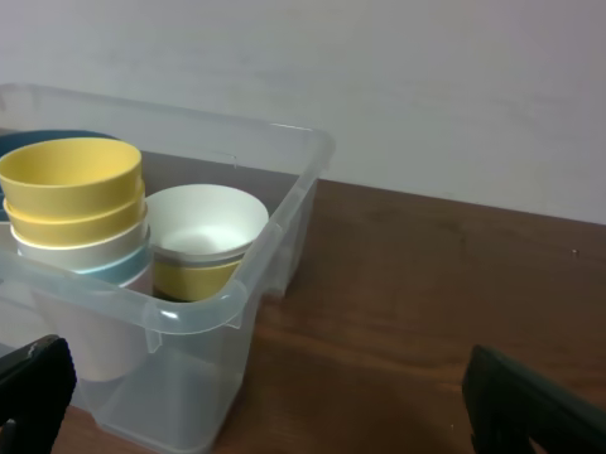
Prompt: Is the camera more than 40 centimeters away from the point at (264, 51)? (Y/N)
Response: Y

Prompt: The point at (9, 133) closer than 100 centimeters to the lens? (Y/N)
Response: Y

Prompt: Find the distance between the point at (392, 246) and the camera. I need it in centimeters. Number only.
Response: 47.7

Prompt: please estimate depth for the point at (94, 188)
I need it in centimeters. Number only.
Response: 19.2

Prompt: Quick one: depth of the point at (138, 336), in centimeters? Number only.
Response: 17.9

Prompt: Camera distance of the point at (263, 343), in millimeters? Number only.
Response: 328

